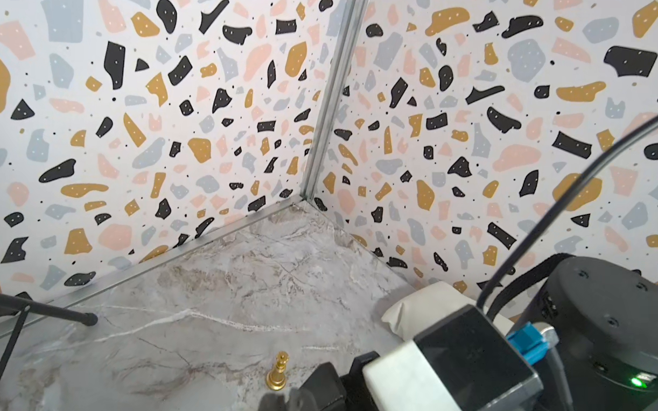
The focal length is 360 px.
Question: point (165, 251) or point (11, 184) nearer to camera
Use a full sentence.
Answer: Between point (165, 251) and point (11, 184), the one closer to the camera is point (11, 184).

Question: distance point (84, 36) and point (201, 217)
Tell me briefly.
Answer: Going straight from point (84, 36) to point (201, 217) covers 15.4 inches.

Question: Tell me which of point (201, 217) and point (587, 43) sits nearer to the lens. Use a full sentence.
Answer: In this photo, of point (201, 217) and point (587, 43), the one closer to the camera is point (587, 43).

